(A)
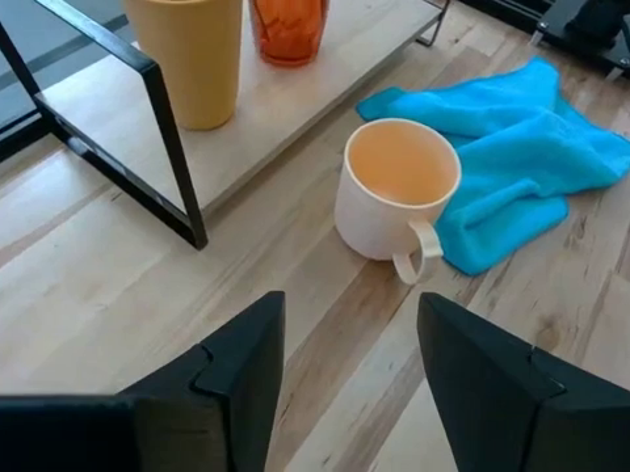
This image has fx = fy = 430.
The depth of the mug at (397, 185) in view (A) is 37 centimetres.
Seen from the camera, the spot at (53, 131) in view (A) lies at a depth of 41 centimetres.
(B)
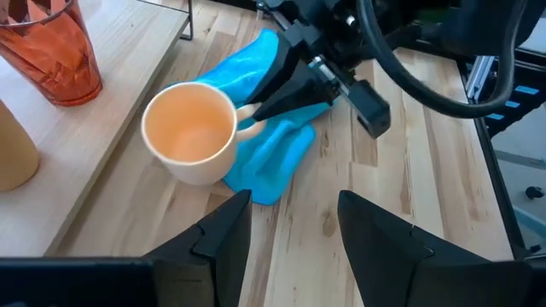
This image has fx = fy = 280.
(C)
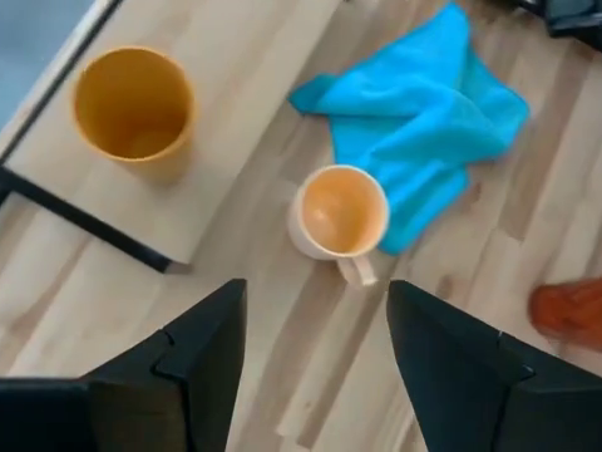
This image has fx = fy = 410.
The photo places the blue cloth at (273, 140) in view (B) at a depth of 38 centimetres.
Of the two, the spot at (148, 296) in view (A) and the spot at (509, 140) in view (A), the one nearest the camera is the spot at (148, 296) in view (A).
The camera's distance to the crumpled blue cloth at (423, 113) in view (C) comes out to 48 centimetres.
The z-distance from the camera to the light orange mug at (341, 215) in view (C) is 45 centimetres.
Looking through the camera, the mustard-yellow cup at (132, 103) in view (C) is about 35 centimetres away.
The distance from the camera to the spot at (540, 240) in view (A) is 39 centimetres.
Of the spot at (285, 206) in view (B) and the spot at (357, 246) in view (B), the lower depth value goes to the spot at (357, 246) in view (B).
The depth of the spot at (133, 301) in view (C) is 42 centimetres.
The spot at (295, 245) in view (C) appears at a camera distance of 46 centimetres.
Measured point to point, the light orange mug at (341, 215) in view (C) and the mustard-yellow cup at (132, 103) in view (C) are 24 centimetres apart.
